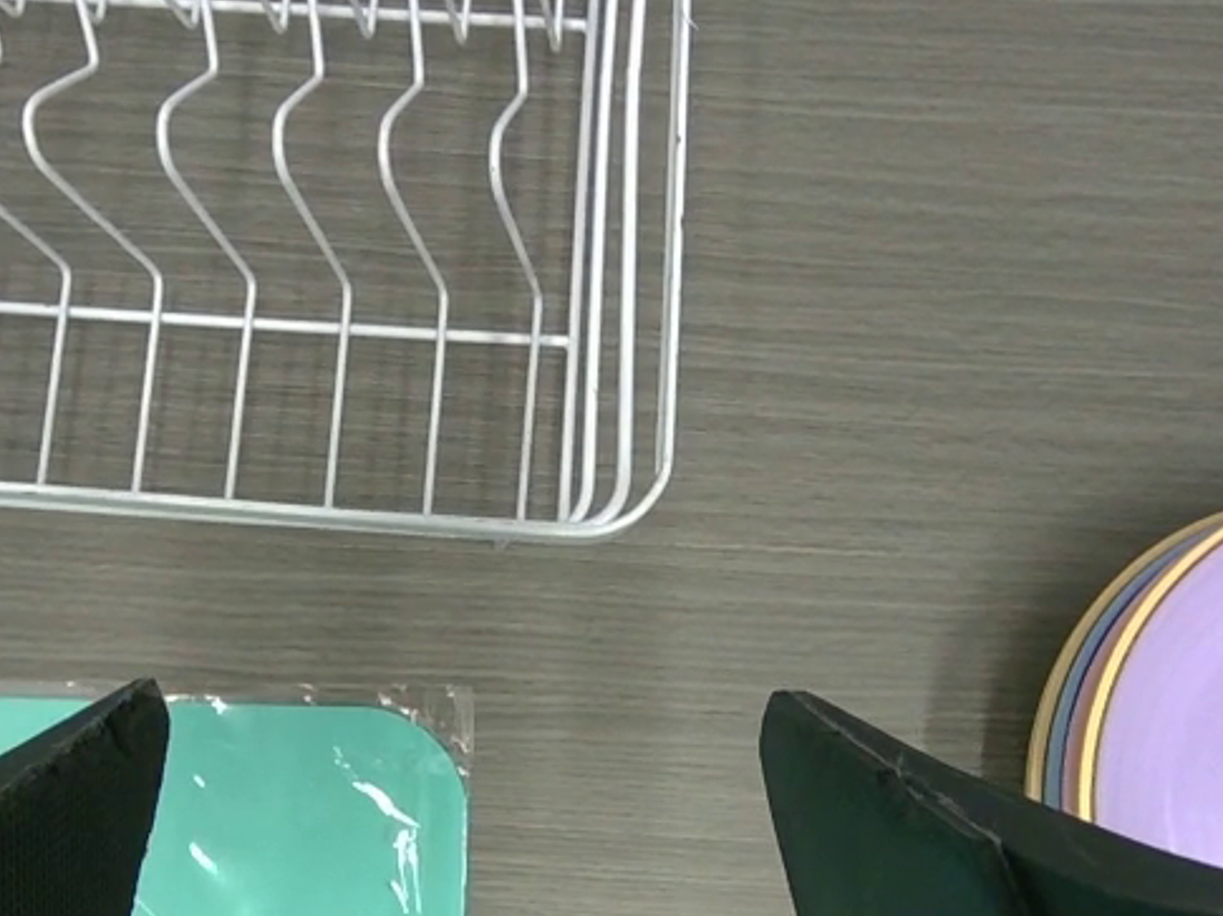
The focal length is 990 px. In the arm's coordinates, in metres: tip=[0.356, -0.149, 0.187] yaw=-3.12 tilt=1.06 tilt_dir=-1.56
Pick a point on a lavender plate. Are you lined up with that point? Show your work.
Lavender plate: pixel (1191, 738)
Where the gripper would land if lowered vertically: (470, 744)
Gap right in the picture ≈ 0.214 m
Gap up in the picture ≈ 0.000 m
Picture right, in the arm's axes = (cos(yaw), sin(yaw)) = (cos(-3.12), sin(-3.12)) = (-1.000, -0.022)
Picture up, in the arm's axes = (-sin(yaw), cos(yaw)) = (0.022, -1.000)
Move = gap right × picture right + gap up × picture up = 0.214 × (-1.000, -0.022) + 0.000 × (0.022, -1.000) = (-0.214, -0.005) m
Goal = tip + move = (0.356, -0.149) + (-0.214, -0.005) = (0.142, -0.154) m
Length of the move = √((-0.214)² + (-0.005)²) = 0.214 m
Lined up (within 0.02 m)? 0.214 ≥ 0.02, so no
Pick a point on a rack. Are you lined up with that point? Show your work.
Rack: pixel (306, 251)
Where the gripper would land if lowered vertically: (470, 744)
Gap right in the picture ≈ -0.056 m
Gap up in the picture ≈ 0.165 m
Picture right, in the arm's axes = (cos(yaw), sin(yaw)) = (cos(-3.12), sin(-3.12)) = (-1.000, -0.022)
Picture up, in the arm's axes = (-sin(yaw), cos(yaw)) = (0.022, -1.000)
Move = gap right × picture right + gap up × picture up = -0.056 × (-1.000, -0.022) + 0.165 × (0.022, -1.000) = (0.060, -0.164) m
Goal = tip + move = (0.356, -0.149) + (0.060, -0.164) = (0.416, -0.313) m
Length of the move = √(0.060² + (-0.164)²) = 0.175 m
Lined up (within 0.02 m)? 0.175 ≥ 0.02, so no
